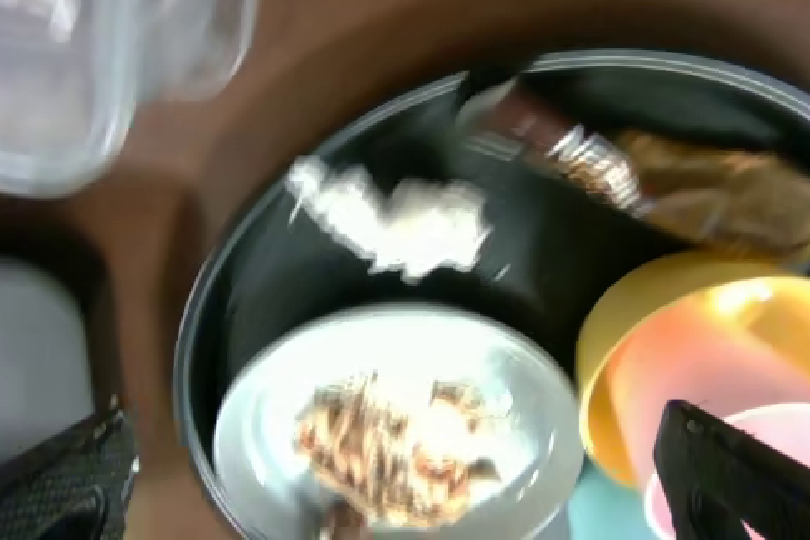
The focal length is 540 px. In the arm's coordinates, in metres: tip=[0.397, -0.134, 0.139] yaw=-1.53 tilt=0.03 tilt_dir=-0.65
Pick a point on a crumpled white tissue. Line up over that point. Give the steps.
Crumpled white tissue: at (400, 226)
Spot straight below the gripper: (394, 187)
Gap right in the image ≈ 0.003 m
Gap up in the image ≈ -0.009 m
Image right, in the arm's axes = (cos(yaw), sin(yaw)) = (cos(-1.53), sin(-1.53)) = (0.041, -0.999)
Image up, in the arm's axes = (-sin(yaw), cos(yaw)) = (0.999, 0.041)
Move = gap right * image right + gap up * image up = 0.003 * (0.041, -0.999) + (-0.009) * (0.999, 0.041) = (-0.009, -0.003) m
Target = tip + move = (0.397, -0.134) + (-0.009, -0.003) = (0.388, -0.137) m
Distance to move = sqrt((-0.009)^2 + (-0.003)^2) = 0.009 m
Lined up before the move (within 0.02 m)? 0.009 < 0.02, so yes
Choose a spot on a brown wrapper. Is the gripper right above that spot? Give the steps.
Brown wrapper: at (701, 183)
Spot straight below the gripper: (394, 187)
Gap right in the image ≈ 0.118 m
Gap up in the image ≈ 0.004 m
Image right, in the arm's axes = (cos(yaw), sin(yaw)) = (cos(-1.53), sin(-1.53)) = (0.041, -0.999)
Image up, in the arm's axes = (-sin(yaw), cos(yaw)) = (0.999, 0.041)
Move = gap right * image right + gap up * image up = 0.118 * (0.041, -0.999) + 0.004 * (0.999, 0.041) = (0.009, -0.118) m
Target = tip + move = (0.397, -0.134) + (0.009, -0.118) = (0.406, -0.252) m
Distance to move = sqrt(0.009^2 + (-0.118)^2) = 0.118 m
Lined up (within 0.02 m)? 0.118 >= 0.02, so no
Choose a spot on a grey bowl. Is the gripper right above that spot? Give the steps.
Grey bowl: at (400, 431)
Spot straight below the gripper: (394, 187)
Gap right in the image ≈ 0.003 m
Gap up in the image ≈ -0.131 m
Image right, in the arm's axes = (cos(yaw), sin(yaw)) = (cos(-1.53), sin(-1.53)) = (0.041, -0.999)
Image up, in the arm's axes = (-sin(yaw), cos(yaw)) = (0.999, 0.041)
Move = gap right * image right + gap up * image up = 0.003 * (0.041, -0.999) + (-0.131) * (0.999, 0.041) = (-0.131, -0.008) m
Target = tip + move = (0.397, -0.134) + (-0.131, -0.008) = (0.266, -0.142) m
Distance to move = sqrt((-0.131)^2 + (-0.008)^2) = 0.131 m
Lined up (within 0.02 m)? 0.131 >= 0.02, so no
